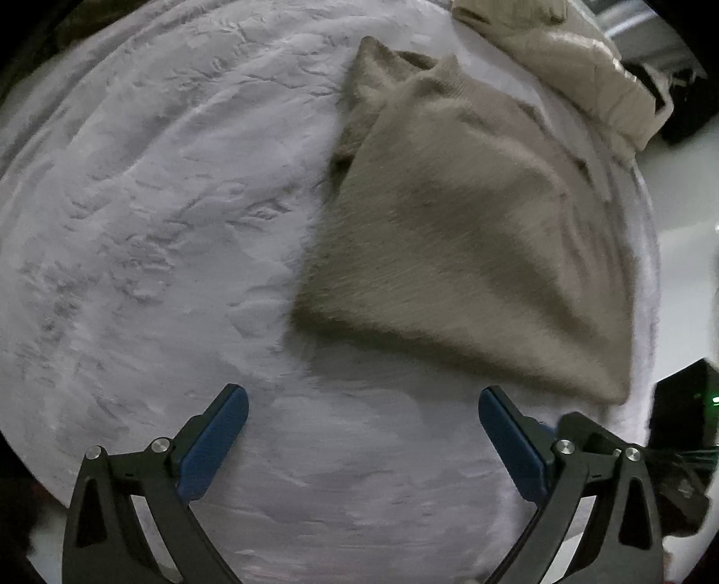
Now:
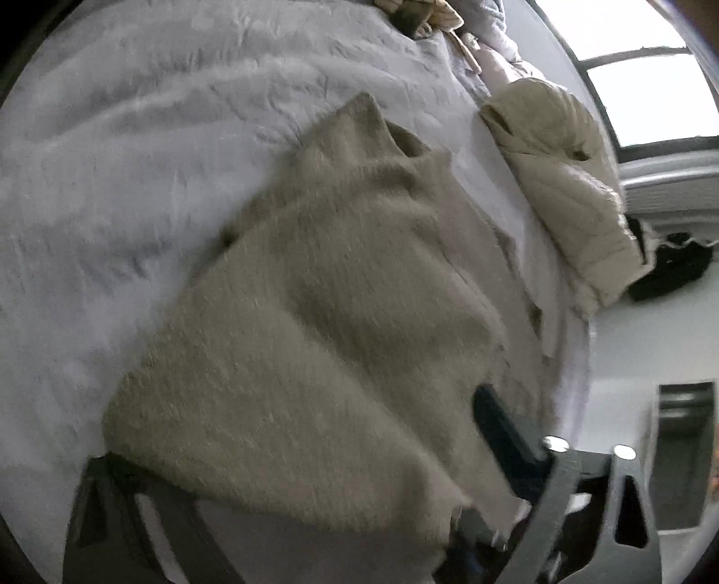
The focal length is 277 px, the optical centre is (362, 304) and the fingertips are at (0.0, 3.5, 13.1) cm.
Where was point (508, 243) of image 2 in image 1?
[533, 111]
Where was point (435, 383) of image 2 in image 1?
[526, 224]
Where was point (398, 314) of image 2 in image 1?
[479, 177]
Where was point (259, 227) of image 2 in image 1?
[361, 147]
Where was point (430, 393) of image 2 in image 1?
[526, 232]
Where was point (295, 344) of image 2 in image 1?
[421, 219]
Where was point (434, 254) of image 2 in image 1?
[483, 131]
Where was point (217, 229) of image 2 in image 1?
[328, 161]
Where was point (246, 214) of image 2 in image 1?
[345, 143]
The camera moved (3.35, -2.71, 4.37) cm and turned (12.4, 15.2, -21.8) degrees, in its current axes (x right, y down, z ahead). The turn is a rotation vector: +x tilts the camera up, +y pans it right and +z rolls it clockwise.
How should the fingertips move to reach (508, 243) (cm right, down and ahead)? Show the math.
Match in image 1: (533, 111)
Lens distortion: too large to triangulate
Estimated depth ~ 24.1 cm
Right of the camera ~ 14.4 cm
Down from the camera ~ -6.0 cm
From the fingertips = (right, down, depth) - fingertips = (14.4, -6.0, 24.1) - (0.0, 3.5, 13.1) = (14.4, -9.5, 11.0) cm
Would the fingertips close on that exact spot? no
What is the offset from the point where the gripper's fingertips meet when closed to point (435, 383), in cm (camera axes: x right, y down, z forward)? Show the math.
Match in image 1: (526, 224)
Lens distortion: too large to triangulate
Estimated depth ~ 16.5 cm
Right of the camera ~ 4.6 cm
Down from the camera ~ 5.0 cm
From the fingertips = (right, down, depth) - fingertips = (4.6, 5.0, 16.5) - (0.0, 3.5, 13.1) = (4.6, 1.5, 3.4) cm
Would the fingertips close on that exact spot? no
